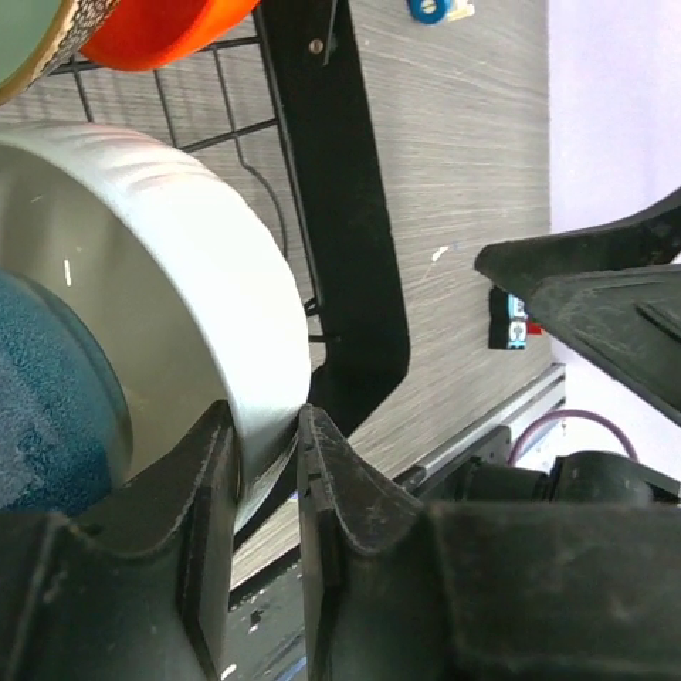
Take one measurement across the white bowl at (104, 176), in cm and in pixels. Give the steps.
Real span ~ 9.0 cm
Edge pixels: (11, 127), (284, 453)
Span in pixels = sqrt((284 - 11)**2 + (453 - 127)**2) = 425 px
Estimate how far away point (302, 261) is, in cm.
33.0
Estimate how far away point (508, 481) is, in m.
0.48
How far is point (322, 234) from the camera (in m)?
0.30
